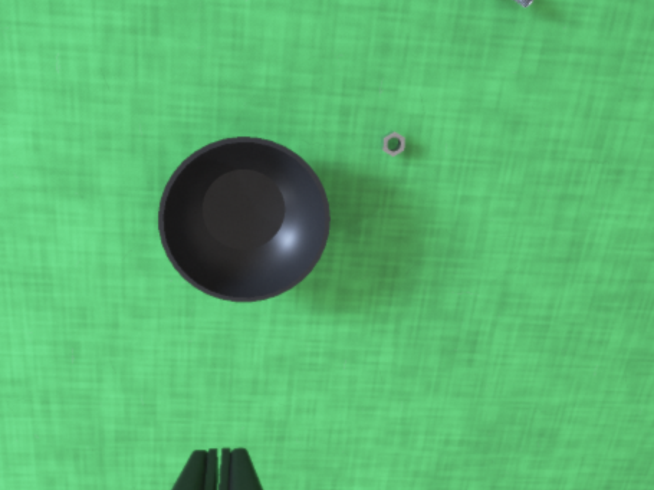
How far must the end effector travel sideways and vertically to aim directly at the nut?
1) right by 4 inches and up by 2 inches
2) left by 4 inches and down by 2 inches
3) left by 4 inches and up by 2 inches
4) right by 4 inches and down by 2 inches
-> 1) right by 4 inches and up by 2 inches
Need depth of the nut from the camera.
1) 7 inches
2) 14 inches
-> 2) 14 inches
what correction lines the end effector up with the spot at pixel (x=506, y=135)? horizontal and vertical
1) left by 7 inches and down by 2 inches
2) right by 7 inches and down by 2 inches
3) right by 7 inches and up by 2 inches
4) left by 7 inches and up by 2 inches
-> 3) right by 7 inches and up by 2 inches
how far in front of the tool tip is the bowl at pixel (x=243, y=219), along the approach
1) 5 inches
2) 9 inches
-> 2) 9 inches
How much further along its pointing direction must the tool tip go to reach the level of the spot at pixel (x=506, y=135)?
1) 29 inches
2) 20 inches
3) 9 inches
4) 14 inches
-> 3) 9 inches
